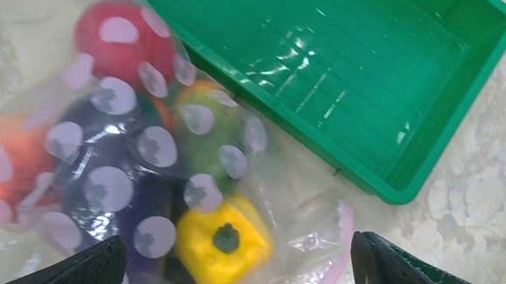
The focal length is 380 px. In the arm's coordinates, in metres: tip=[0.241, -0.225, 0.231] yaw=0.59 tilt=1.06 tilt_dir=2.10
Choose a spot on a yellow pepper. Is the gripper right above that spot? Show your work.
Yellow pepper: pixel (224, 240)
Where the gripper would land: (229, 247)
Error right in the image ≈ -0.005 m
Error up in the image ≈ 0.005 m
Image right, in the arm's axes = (cos(yaw), sin(yaw)) = (cos(0.59), sin(0.59)) = (0.831, 0.556)
Image up, in the arm's axes = (-sin(yaw), cos(yaw)) = (-0.556, 0.831)
Move = error right × image right + error up × image up = -0.005 × (0.831, 0.556) + 0.005 × (-0.556, 0.831) = (-0.007, 0.001) m
Target = tip + move = (0.241, -0.225) + (-0.007, 0.001) = (0.234, -0.224) m
Distance to move = √((-0.007)² + 0.001²) = 0.007 m
Lined up (within 0.02 m)? 0.007 < 0.02, so yes
